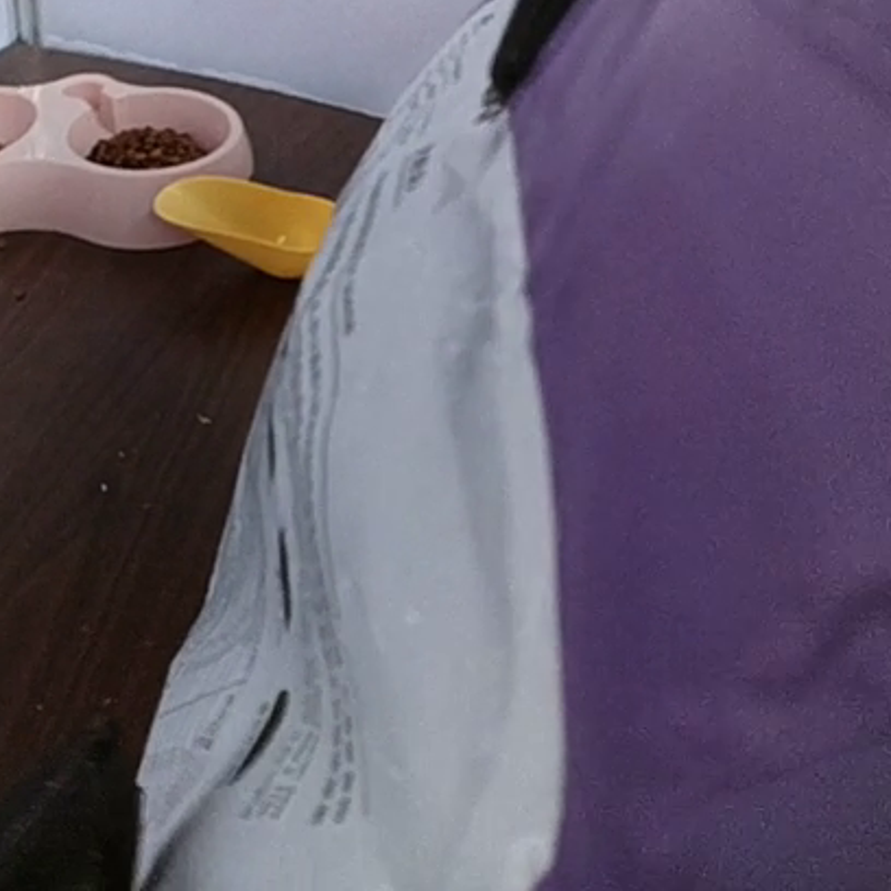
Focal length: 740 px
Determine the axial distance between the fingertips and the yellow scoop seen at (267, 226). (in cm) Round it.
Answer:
39 centimeters
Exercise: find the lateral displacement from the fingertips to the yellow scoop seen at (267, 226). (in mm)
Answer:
left by 80 millimeters
